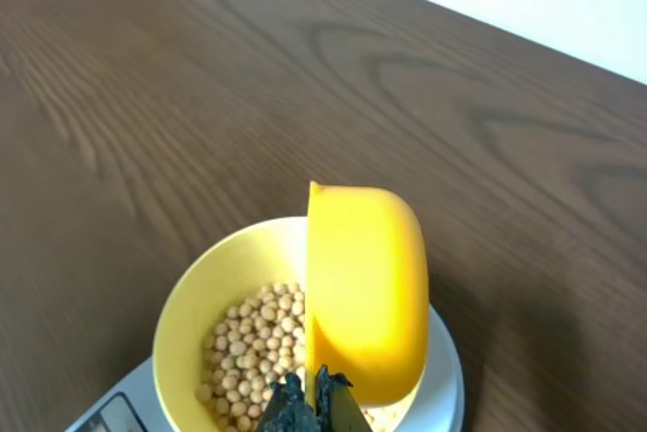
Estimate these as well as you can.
Question: Longest visible extent of the yellow measuring spoon (cm)? Roughly is fine. Tell me briefly.
Answer: At its longest, the yellow measuring spoon measures roughly 6 cm.

Question: I'm wondering whether the yellow measuring spoon is less wide than 5.3 cm. Yes or no?
Answer: Yes

Question: How far does the camera sit from the yellow measuring spoon (cm)? Roughly is fine. Tell me briefly.
Answer: The camera is separated from the yellow measuring spoon by 11 cm.

